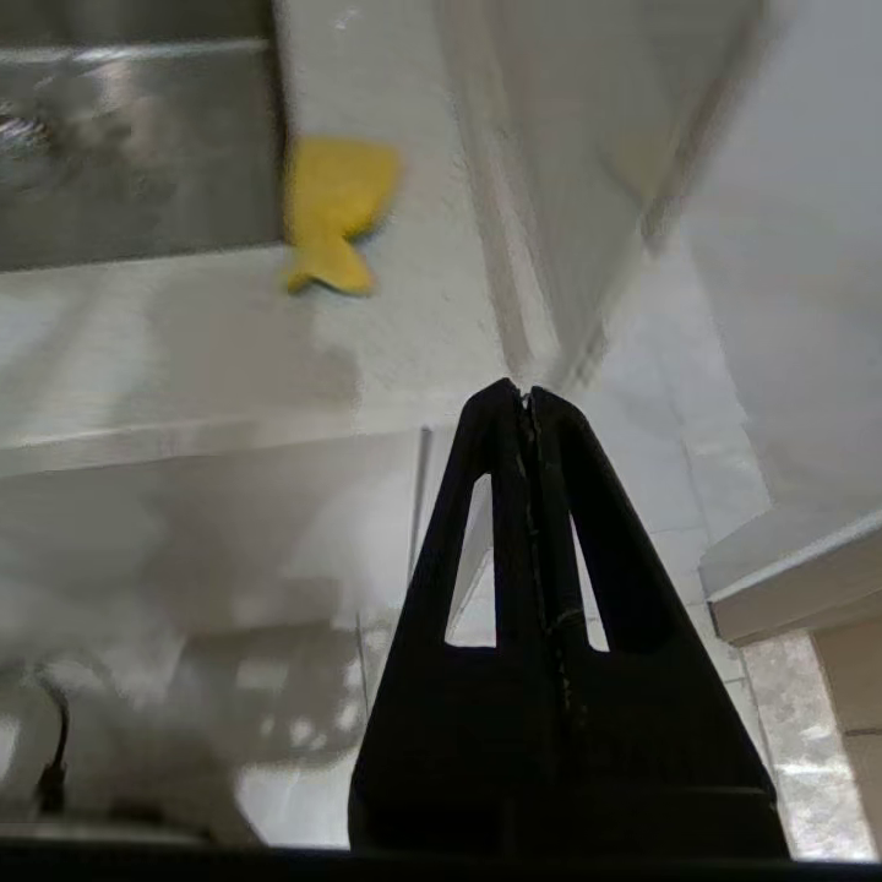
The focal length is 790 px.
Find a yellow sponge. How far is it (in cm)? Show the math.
Location: (343, 173)
Edge pixels: (286, 211), (376, 220)
Size in the image = sqrt((376 - 286)**2 + (220 - 211)**2) = 90 px
Real size ~ 4.8 cm
Depth = focal length * real size / size in the image = 790 * 4.8 / 90 = 42.1 cm
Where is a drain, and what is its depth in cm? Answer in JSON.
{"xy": [6, 139], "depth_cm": 68.6}
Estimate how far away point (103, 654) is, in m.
1.103
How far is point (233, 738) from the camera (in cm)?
108.7
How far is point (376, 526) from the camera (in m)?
0.676
